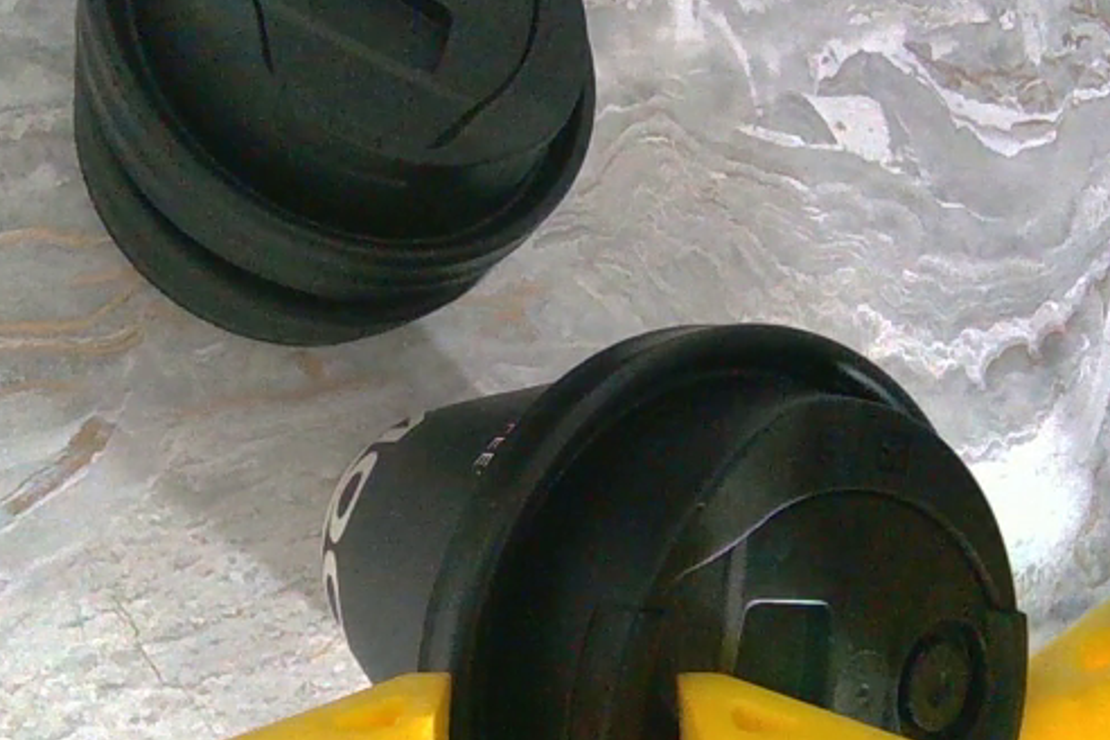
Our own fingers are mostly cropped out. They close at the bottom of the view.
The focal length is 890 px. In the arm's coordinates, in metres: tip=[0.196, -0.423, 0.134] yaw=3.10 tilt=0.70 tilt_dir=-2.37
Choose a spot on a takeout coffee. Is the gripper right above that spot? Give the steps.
Takeout coffee: at (720, 596)
Spot straight below the gripper: (562, 727)
Error right in the image ≈ 0.016 m
Error up in the image ≈ 0.014 m
Image right, in the arm's axes = (cos(yaw), sin(yaw)) = (cos(3.10), sin(3.10)) = (-0.999, 0.042)
Image up, in the arm's axes = (-sin(yaw), cos(yaw)) = (-0.042, -0.999)
Move = error right × image right + error up × image up = 0.016 × (-0.999, 0.042) + 0.014 × (-0.042, -0.999) = (-0.017, -0.013) m
Goal = tip + move = (0.196, -0.423) + (-0.017, -0.013) = (0.179, -0.436) m
Length of the move = √((-0.017)² + (-0.013)²) = 0.021 m
Lined up (within 0.02 m)? 0.021 ≥ 0.02, so no
